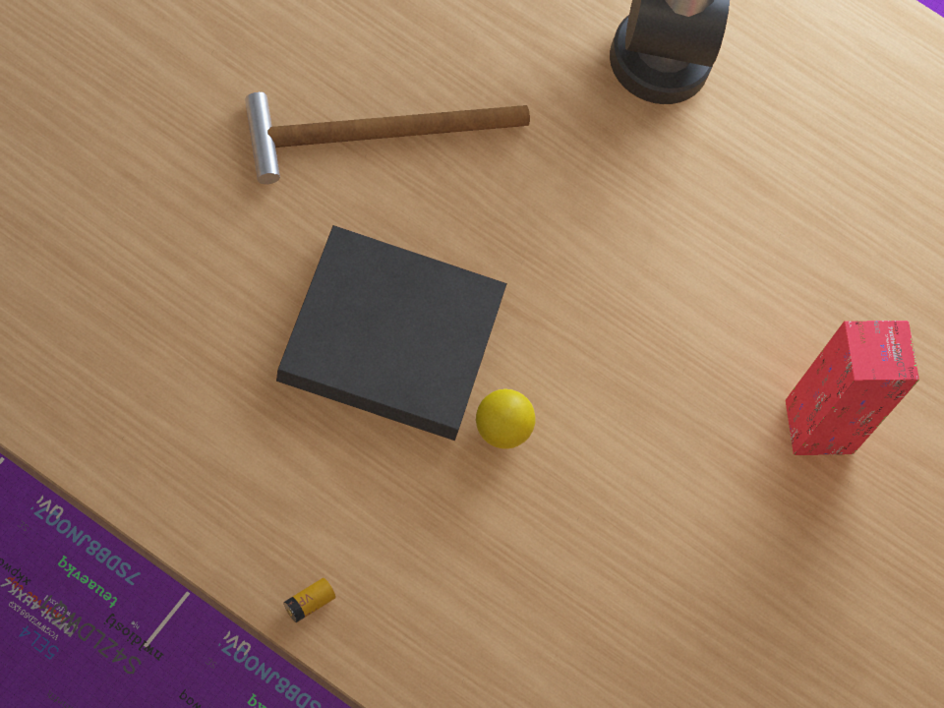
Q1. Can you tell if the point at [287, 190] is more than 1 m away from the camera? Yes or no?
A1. yes

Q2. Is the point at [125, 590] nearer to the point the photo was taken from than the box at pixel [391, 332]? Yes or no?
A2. no

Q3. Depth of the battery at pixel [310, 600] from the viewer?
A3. Estimated at 2.02 m.

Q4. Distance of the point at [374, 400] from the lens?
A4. Roughly 2.12 m.

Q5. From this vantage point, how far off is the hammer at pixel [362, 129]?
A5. Depth: 2.27 m.

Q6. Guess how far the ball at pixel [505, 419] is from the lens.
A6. Looks like 2.10 m.

